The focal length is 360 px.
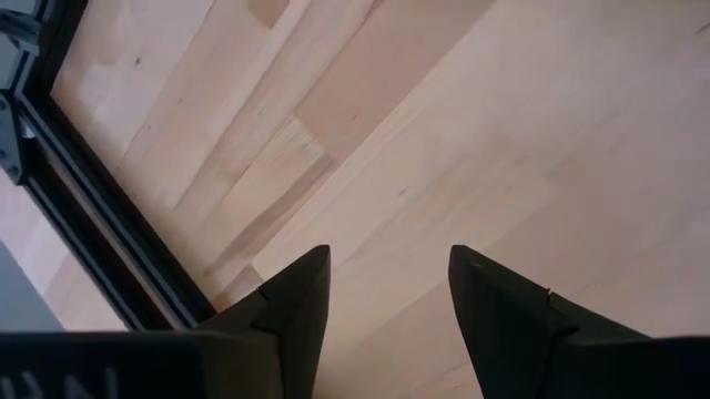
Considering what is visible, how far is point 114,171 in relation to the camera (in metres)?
0.306

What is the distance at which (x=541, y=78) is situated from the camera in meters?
0.175

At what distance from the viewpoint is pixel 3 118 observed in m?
0.313

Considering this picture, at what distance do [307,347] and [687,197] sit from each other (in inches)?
7.28

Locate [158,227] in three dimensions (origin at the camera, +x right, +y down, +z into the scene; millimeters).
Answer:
(-167, 21, 298)

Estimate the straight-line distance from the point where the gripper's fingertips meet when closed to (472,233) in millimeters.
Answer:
107

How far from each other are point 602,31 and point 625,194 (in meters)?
0.077

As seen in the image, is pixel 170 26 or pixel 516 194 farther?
pixel 170 26

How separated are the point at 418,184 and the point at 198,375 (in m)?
0.183

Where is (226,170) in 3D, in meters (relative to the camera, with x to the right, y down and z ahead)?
(-0.095, -0.024, 0.259)

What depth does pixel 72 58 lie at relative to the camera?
0.299 m

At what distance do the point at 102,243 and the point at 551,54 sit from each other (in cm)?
37.3

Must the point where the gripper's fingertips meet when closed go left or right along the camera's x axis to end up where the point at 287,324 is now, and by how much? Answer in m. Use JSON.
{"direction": "left", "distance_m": 0.022}

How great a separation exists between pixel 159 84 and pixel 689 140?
0.323m

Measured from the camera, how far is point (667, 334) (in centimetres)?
17.4

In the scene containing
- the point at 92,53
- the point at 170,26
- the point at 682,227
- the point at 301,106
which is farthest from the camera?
the point at 92,53

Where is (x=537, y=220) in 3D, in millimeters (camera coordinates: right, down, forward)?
(94, 9, 188)

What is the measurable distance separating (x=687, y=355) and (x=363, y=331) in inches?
8.54

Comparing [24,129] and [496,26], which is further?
[24,129]

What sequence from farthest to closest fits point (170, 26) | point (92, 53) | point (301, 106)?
1. point (92, 53)
2. point (170, 26)
3. point (301, 106)

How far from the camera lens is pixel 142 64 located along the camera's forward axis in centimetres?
27.1

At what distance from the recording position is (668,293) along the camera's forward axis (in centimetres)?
17.1

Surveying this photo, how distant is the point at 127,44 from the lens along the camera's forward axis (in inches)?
10.77

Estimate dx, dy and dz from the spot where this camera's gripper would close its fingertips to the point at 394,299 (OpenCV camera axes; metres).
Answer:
(0.013, 0.042, 0.118)

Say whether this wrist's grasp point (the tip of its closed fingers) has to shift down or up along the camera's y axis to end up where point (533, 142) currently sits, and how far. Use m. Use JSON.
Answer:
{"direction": "up", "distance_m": 0.050}

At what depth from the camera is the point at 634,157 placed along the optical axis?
167 millimetres

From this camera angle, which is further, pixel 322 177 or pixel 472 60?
pixel 322 177
